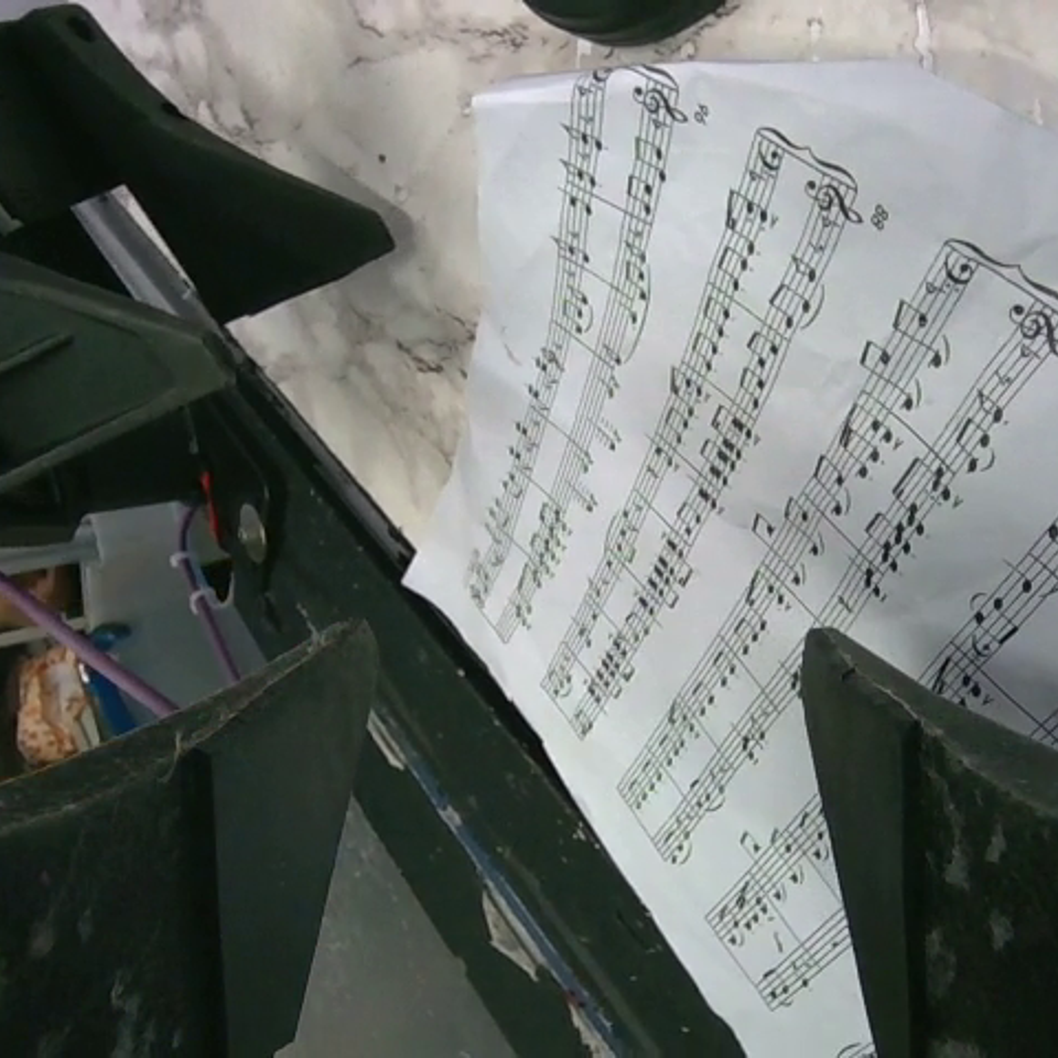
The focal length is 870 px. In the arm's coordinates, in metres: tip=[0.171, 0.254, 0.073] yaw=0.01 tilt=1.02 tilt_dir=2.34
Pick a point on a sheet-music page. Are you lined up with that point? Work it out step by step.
Sheet-music page: at (847, 353)
Going straight down, the gripper lands at: (801, 583)
Error right in the picture ≈ 0.010 m
Error up in the picture ≈ 0.049 m
Picture right, in the arm's axes = (cos(yaw), sin(yaw)) = (cos(0.01), sin(0.01)) = (1.000, 0.010)
Picture up, in the arm's axes = (-sin(yaw), cos(yaw)) = (-0.010, 1.000)
Move = error right · picture right + error up · picture up = 0.010 · (1.000, 0.010) + 0.049 · (-0.010, 1.000) = (0.010, 0.049) m
Goal = tip + move = (0.171, 0.254) + (0.010, 0.049) = (0.181, 0.303) m
Distance to move = √(0.010² + 0.049²) = 0.050 m
Lined up (within 0.02 m)? 0.050 ≥ 0.02, so no
